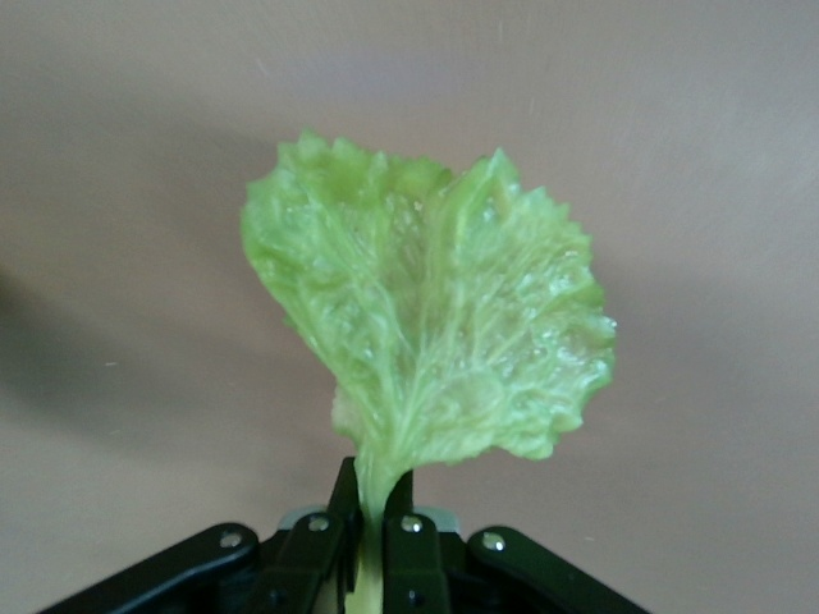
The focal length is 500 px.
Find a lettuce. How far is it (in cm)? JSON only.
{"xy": [439, 288], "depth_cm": 12.7}
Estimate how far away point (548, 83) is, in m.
0.162
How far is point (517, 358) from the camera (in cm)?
13.5
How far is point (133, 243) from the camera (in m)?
0.184
